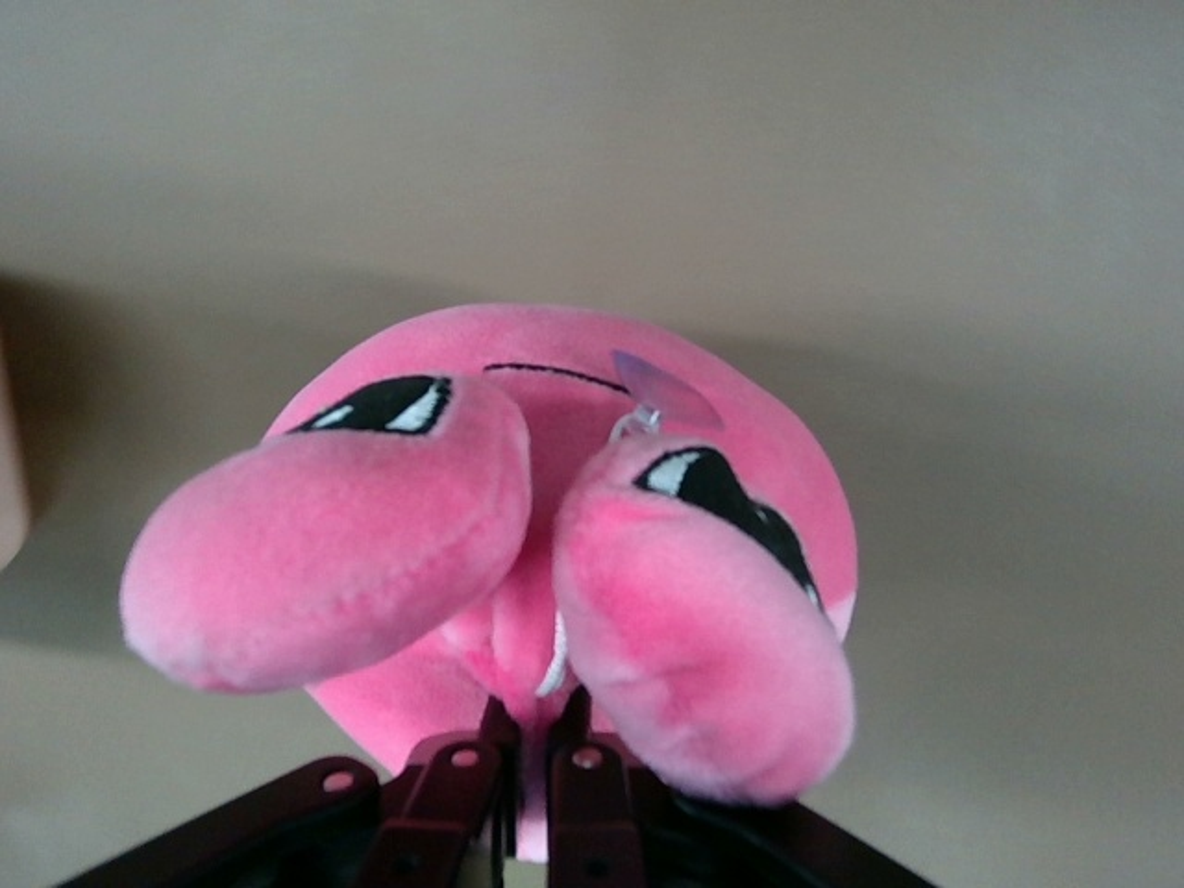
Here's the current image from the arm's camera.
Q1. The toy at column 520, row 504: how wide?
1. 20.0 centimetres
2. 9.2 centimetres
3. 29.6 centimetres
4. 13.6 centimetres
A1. 2

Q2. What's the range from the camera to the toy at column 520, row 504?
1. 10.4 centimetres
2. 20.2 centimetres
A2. 1

